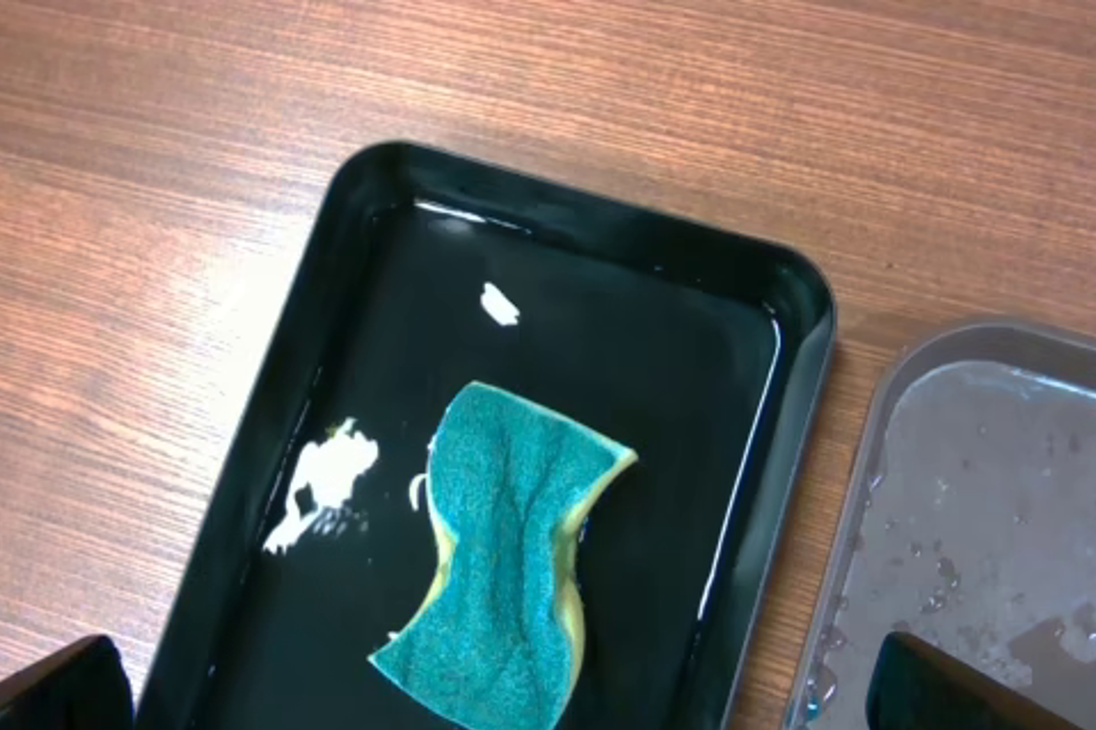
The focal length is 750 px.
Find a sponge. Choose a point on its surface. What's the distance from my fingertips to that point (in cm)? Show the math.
Where the fingertips would meet: pixel (496, 677), depth ≈ 9.5 cm
Sponge: pixel (483, 655), depth ≈ 25.4 cm
Ahead = object depth - fingertip depth = 25.4 - 9.5 = 15.9 cm
Right of the fingertips ≈ -0.6 cm
Down from the fingertips ≈ 4.9 cm
Distance = √(ahead² + right² + down²) = √(15.9² + (-0.6)² + 4.9²) = 16.6 cm
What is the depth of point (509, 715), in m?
0.252
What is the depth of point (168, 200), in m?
0.326
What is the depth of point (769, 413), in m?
0.283
